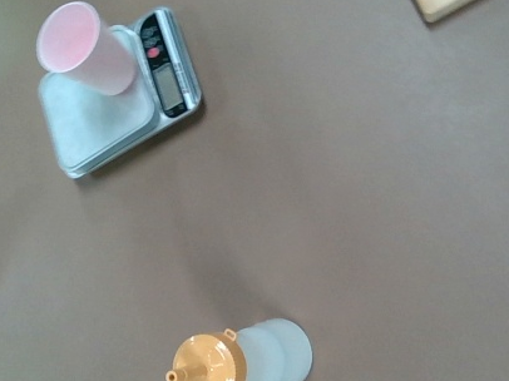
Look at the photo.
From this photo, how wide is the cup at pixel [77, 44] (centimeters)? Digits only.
6.5
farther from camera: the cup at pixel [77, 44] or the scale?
scale
